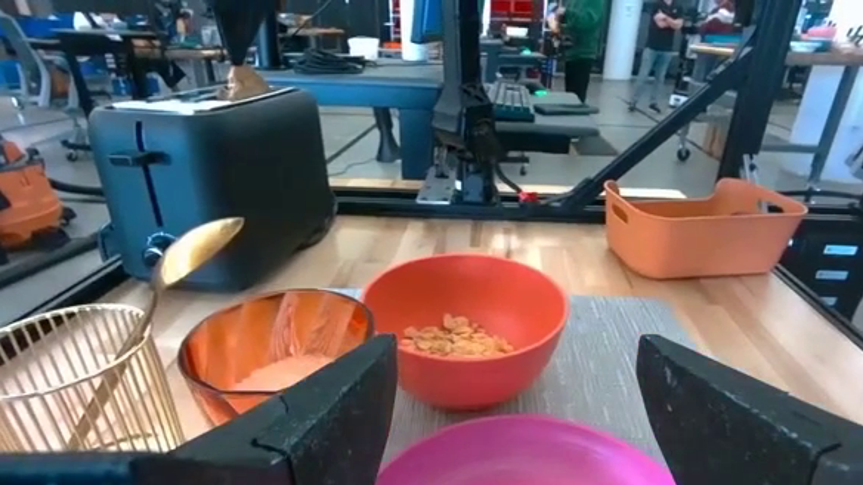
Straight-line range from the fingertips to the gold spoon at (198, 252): 0.177 metres.
